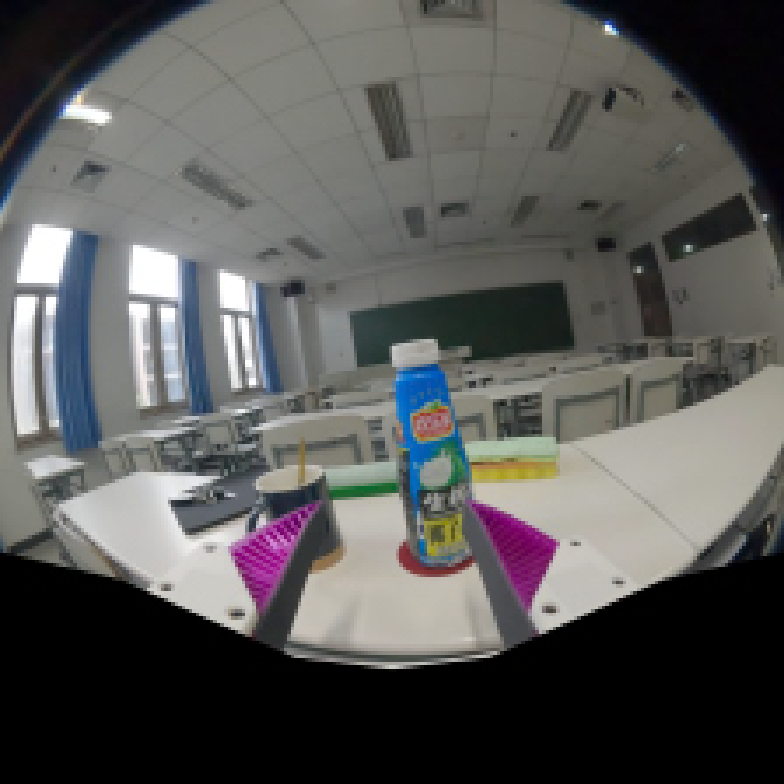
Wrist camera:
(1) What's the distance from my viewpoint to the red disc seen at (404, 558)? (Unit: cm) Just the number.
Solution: 27.7
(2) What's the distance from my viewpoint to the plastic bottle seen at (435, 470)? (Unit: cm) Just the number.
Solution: 23.6
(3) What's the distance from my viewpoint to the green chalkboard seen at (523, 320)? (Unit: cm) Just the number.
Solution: 535.5
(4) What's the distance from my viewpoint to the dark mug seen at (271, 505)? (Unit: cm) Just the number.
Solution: 25.7
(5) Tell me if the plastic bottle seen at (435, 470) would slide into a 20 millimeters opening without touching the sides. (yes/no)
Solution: No.
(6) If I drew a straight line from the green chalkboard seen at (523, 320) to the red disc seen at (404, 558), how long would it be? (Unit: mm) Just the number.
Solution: 5848
